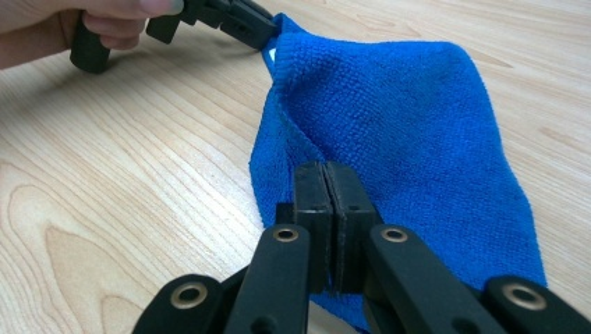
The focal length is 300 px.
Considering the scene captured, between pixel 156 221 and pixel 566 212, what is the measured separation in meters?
0.208

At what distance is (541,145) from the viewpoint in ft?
0.575

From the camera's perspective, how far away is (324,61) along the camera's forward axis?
10.8cm

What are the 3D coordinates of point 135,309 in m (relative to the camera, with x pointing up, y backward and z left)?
(-0.063, -0.133, 0.070)

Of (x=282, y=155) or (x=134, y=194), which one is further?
(x=134, y=194)

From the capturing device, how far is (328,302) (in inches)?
3.95

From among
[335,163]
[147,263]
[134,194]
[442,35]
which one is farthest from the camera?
[442,35]

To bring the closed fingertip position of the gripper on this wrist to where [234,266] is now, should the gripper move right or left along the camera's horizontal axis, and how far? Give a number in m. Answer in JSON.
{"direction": "left", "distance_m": 0.037}

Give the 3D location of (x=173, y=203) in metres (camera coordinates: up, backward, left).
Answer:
(-0.020, -0.165, 0.066)

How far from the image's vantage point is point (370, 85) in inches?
4.59

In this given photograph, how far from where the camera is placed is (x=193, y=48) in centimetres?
25.9

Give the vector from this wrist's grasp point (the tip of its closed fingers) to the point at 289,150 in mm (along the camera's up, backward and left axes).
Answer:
(13, -13, 11)

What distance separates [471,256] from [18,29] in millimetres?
282

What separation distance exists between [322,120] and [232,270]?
8.1 cm

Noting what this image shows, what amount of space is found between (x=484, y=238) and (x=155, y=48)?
0.909 ft

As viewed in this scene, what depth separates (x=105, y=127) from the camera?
206 mm

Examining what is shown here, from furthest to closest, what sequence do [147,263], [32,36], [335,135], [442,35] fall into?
[442,35], [32,36], [147,263], [335,135]

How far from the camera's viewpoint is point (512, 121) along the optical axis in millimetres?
187

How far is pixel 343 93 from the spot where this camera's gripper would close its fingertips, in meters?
0.035

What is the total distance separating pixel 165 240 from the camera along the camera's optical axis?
0.152 metres

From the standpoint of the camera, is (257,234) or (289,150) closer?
(289,150)

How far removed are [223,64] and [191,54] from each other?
34mm

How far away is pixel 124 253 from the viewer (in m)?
0.149

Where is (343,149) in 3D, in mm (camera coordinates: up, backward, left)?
(7, -126, -20)

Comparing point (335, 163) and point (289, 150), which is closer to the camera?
point (335, 163)

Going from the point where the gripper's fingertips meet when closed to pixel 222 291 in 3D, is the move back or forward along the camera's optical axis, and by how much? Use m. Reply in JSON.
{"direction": "back", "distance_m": 0.055}

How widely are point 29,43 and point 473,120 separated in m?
0.277
